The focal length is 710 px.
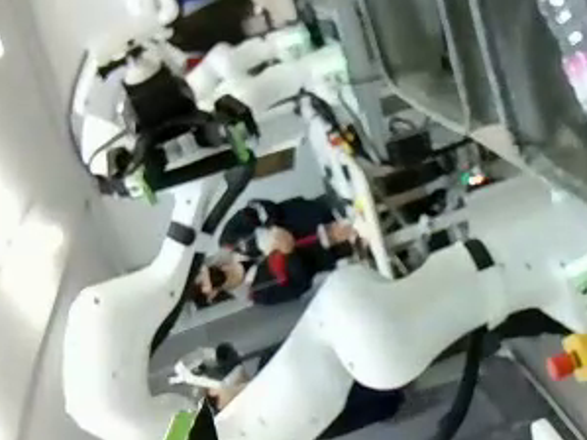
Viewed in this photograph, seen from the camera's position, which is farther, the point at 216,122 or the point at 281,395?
the point at 281,395

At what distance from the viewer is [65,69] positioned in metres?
6.282

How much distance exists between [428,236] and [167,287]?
1.818 m

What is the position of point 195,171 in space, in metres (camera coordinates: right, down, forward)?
(-0.099, -0.048, 0.720)

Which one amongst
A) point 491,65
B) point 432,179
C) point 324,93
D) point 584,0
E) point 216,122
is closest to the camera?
point 584,0

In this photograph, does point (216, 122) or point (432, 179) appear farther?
point (432, 179)

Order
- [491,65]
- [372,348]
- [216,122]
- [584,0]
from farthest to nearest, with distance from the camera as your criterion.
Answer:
[372,348] → [216,122] → [491,65] → [584,0]

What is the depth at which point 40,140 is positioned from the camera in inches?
214.37

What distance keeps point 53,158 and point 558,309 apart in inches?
210.33

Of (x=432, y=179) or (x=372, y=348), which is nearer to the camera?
(x=372, y=348)

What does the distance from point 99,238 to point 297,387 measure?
5.770 metres

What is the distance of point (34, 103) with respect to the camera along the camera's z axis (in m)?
5.636

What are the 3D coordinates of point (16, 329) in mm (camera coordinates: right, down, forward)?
(-1511, 579, 3686)

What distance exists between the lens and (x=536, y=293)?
0.872 metres

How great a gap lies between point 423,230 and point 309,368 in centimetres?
171.9

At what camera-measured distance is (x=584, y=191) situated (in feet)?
1.536

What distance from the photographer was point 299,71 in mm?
2452

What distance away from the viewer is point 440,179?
106.52 inches

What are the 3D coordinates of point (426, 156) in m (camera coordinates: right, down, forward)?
(0.450, -0.218, 2.409)

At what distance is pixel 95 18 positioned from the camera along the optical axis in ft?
20.202

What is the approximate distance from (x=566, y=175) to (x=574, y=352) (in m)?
0.605

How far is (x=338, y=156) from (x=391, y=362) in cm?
192.5

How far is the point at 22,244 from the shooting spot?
14.028 feet
